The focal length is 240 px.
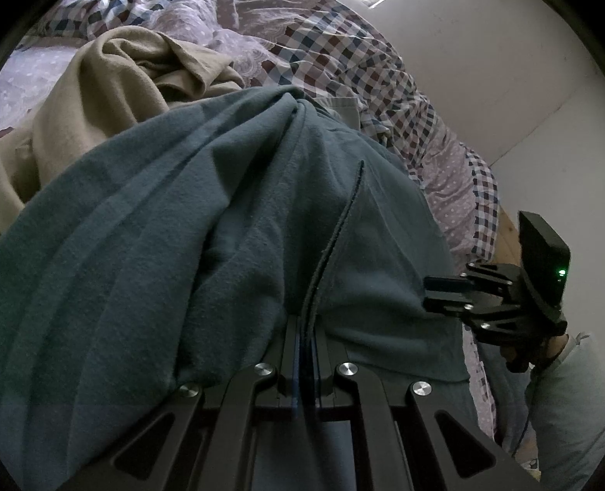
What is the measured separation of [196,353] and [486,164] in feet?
3.252

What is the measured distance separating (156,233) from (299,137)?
0.100m

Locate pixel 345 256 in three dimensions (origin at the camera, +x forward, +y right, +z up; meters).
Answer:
(0.133, 0.025, -0.006)

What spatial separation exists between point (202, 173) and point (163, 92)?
0.102m

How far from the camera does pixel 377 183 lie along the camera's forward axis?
188 millimetres

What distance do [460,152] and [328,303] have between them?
0.884 m

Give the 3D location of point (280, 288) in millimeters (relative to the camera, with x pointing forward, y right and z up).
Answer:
(98, -9, -18)

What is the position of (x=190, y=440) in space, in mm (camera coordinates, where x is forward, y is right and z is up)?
(42, -31, -53)

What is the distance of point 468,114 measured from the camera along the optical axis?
2.904 ft

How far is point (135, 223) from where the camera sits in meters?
0.067

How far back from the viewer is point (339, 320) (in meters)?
0.123

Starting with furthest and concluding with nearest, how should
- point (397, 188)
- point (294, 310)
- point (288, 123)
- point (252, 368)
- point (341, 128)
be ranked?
1. point (397, 188)
2. point (341, 128)
3. point (288, 123)
4. point (294, 310)
5. point (252, 368)

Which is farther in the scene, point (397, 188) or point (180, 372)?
point (397, 188)

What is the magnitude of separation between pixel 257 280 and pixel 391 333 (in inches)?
4.64

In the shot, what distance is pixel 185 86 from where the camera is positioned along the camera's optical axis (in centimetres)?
12.6

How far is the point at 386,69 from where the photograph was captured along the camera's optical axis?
0.492 metres

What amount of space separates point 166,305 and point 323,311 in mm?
75

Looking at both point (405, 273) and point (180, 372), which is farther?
point (405, 273)

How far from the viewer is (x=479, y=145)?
3.333ft

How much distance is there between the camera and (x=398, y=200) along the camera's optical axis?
0.715 feet

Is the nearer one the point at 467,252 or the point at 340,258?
the point at 340,258

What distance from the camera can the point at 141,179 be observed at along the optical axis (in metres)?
0.072

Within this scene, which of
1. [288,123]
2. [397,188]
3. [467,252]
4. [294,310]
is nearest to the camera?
[294,310]
